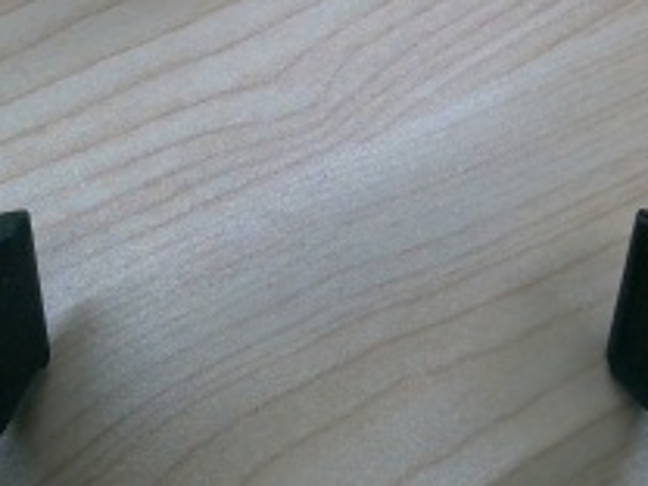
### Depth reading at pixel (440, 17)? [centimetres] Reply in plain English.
Depth: 13.9 cm.

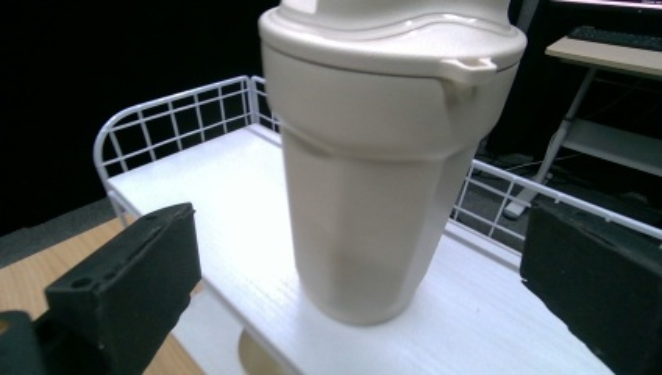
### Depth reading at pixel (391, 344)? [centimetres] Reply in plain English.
Depth: 16.9 cm.

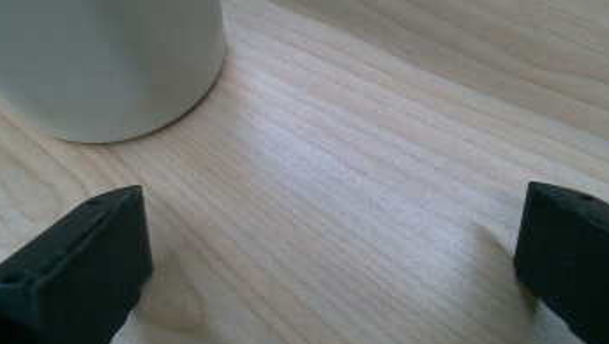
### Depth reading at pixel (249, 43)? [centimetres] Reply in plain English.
Depth: 12.9 cm.

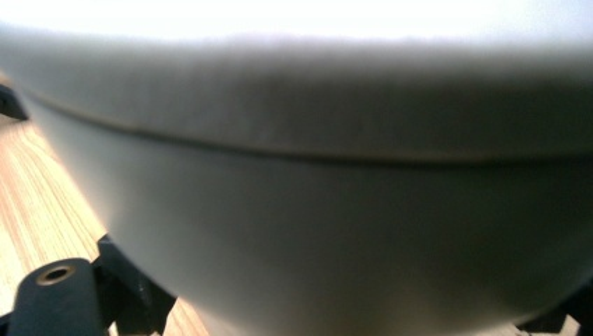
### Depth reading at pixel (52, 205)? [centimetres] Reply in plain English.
Depth: 20.0 cm.

